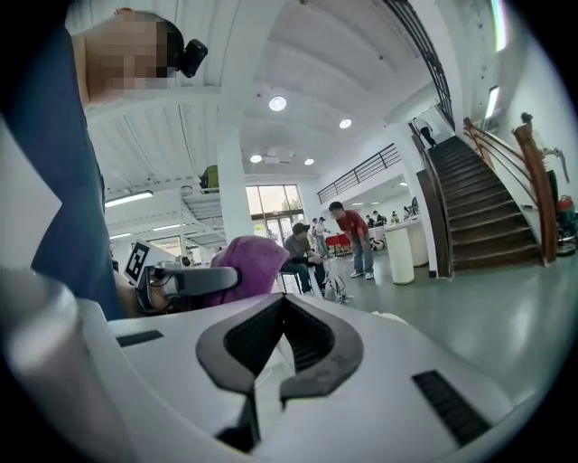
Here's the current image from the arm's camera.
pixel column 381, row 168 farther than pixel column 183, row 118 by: 3.81m.
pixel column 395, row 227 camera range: 1.41m.
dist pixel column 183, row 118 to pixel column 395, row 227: 2.95m.
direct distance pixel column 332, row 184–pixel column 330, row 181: 0.39m.
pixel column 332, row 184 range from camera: 7.49m.
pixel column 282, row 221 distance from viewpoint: 7.53m.
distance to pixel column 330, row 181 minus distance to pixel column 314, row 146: 1.42m.
